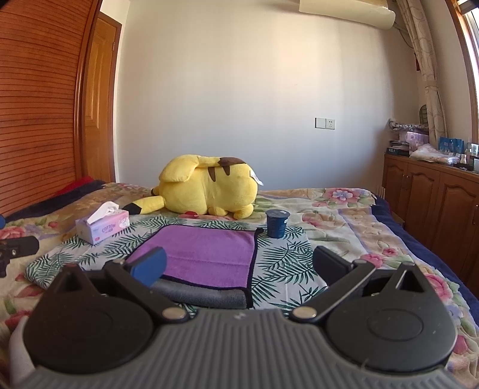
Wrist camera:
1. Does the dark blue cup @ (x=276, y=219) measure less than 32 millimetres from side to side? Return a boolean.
False
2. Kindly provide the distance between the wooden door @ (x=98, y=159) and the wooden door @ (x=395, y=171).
2552 millimetres.
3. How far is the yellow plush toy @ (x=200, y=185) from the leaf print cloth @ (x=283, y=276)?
496 millimetres.
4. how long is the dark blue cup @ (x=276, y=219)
83 millimetres.
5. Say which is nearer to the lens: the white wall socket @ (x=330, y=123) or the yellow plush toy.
The yellow plush toy.
